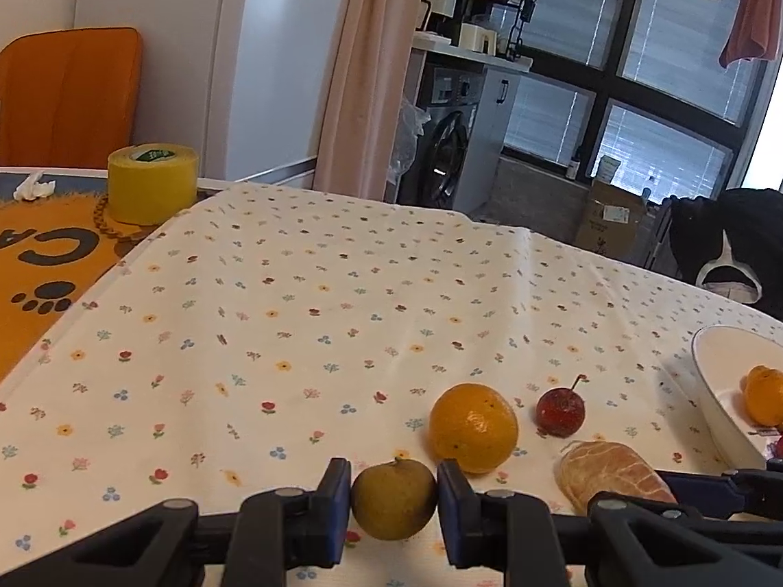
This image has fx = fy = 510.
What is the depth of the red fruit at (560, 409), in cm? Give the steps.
Real span ≈ 2.6 cm
Endpoints: (560, 387), (560, 437)
Span in the image = 437 − 387 = 50 px
Distance from the camera = focal length × real span / span in the image = 510 × 2.6 / 50 = 26.5 cm
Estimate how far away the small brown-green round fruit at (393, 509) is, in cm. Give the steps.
Real span ≈ 2.2 cm
Endpoints: (393, 461), (393, 540)
Span in the image = 540 − 461 = 79 px
Distance from the camera = focal length × real span / span in the image = 510 × 2.2 / 79 = 14.2 cm
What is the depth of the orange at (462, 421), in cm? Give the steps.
Real span ≈ 4.0 cm
Endpoints: (433, 406), (513, 449)
Span in the image = √((513 − 433)² + (449 − 406)²) = 91 px
Distance from the camera = focal length × real span / span in the image = 510 × 4.0 / 91 = 22.4 cm
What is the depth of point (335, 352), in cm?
27.9
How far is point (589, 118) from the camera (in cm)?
246.1
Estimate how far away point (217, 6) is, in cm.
69.9
